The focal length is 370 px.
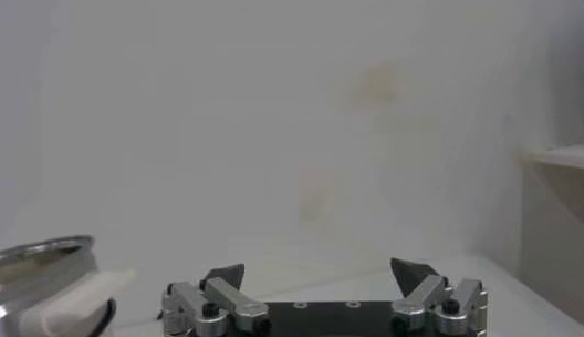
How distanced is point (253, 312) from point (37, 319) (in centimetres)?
20.1

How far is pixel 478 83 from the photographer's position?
0.618m

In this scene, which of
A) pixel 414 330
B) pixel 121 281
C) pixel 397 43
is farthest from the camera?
pixel 397 43

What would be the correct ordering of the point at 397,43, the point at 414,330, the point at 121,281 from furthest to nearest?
1. the point at 397,43
2. the point at 121,281
3. the point at 414,330

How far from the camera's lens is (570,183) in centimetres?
63.4

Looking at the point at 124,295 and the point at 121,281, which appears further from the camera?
the point at 124,295

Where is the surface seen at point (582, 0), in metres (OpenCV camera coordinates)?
(0.489, -0.282, 0.607)

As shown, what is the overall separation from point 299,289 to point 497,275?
0.325 m

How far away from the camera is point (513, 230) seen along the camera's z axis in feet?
2.108

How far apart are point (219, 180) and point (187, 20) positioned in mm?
267

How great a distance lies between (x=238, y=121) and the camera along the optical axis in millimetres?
625

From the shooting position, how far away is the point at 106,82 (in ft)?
2.038

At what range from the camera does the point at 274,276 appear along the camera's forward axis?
25.72 inches

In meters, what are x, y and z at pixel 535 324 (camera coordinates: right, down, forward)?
(0.286, 0.182, 0.409)

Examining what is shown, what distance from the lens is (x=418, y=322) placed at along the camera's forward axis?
142 millimetres

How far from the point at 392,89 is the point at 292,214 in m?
0.274

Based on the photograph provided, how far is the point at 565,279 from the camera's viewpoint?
652 mm

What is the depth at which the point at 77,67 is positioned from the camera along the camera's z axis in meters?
0.619

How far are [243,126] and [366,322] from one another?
1.673 ft

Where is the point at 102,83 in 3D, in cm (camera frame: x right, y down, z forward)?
(-31.8, -14.1, 62.2)

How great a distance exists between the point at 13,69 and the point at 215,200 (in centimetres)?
39.7

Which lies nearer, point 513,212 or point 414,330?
point 414,330

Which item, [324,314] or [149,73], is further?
[149,73]
